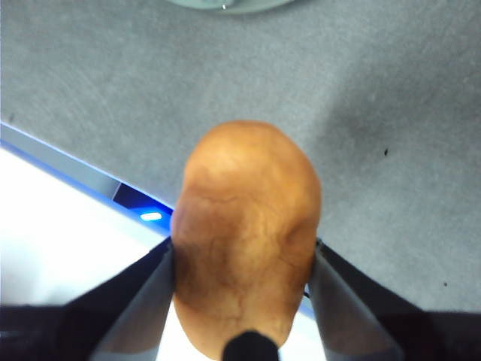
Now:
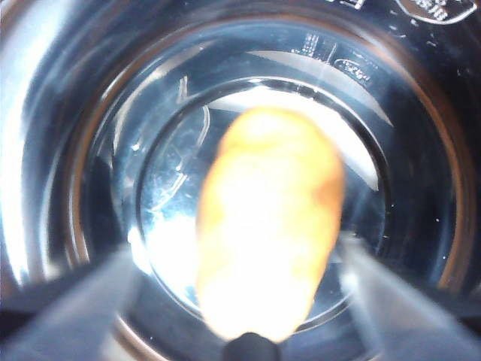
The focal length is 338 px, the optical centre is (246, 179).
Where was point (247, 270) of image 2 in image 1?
out of view
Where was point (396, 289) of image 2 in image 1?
on the gripper
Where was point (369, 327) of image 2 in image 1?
on the gripper
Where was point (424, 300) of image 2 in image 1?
on the gripper
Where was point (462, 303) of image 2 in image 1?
on the gripper
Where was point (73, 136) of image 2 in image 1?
out of view
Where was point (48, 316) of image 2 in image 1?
on the gripper
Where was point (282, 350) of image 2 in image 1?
out of view
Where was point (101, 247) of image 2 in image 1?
out of view
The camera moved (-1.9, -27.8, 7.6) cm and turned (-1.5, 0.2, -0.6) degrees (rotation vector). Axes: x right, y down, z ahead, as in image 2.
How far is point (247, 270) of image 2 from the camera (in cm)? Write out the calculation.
Match in image 1: out of view, so can't triangulate
Depth by eye: about 11.6 cm
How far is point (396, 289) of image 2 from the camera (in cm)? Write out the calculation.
Match in image 1: it moves with the camera, so can't triangulate
Depth by eye: about 9.3 cm
